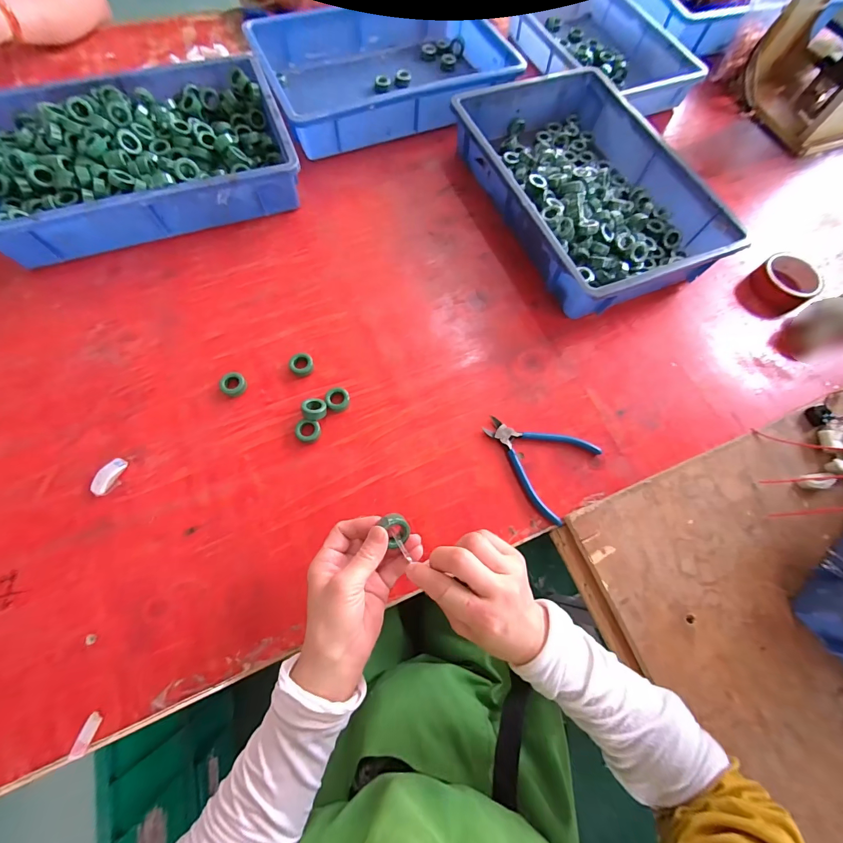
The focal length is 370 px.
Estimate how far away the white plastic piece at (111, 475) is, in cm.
43.8
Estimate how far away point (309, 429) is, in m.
0.464
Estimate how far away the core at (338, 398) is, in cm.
48.5
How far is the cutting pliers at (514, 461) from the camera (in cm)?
47.6
